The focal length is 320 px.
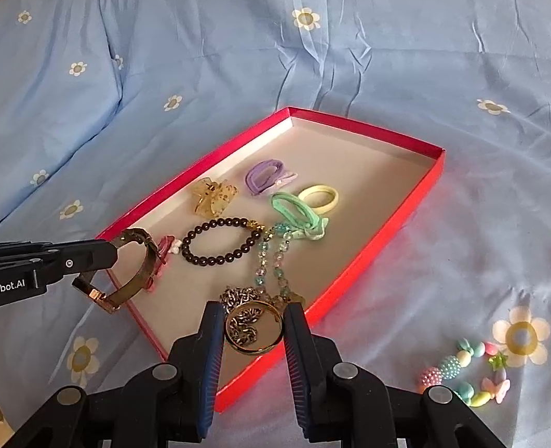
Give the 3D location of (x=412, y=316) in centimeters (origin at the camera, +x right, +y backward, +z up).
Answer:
(8.8, -18.5, -5.8)

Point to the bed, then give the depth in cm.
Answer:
(347, 28), 44.4 cm

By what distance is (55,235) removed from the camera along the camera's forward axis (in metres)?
0.406

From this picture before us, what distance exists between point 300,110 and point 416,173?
0.169 m

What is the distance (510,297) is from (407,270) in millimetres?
81

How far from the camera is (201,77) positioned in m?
0.591

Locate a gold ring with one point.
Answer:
(254, 329)

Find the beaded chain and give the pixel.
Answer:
(269, 257)

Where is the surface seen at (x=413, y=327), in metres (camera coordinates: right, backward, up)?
(0.087, -0.179, -0.063)

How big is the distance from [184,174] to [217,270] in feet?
0.418

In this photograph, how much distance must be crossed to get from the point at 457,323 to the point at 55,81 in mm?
935

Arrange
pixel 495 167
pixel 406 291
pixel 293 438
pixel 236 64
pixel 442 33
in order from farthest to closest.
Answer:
pixel 236 64 > pixel 442 33 > pixel 495 167 > pixel 406 291 > pixel 293 438

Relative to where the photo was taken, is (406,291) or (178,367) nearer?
(178,367)

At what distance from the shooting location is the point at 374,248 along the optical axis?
21.7cm

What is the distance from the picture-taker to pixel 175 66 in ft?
2.046

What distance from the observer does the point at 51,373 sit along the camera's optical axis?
21.7 centimetres

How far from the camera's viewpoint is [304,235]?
0.259 metres

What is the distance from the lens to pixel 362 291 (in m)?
0.210

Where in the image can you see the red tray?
(433, 179)

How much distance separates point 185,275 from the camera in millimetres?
260

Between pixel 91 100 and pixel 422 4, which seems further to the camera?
pixel 91 100
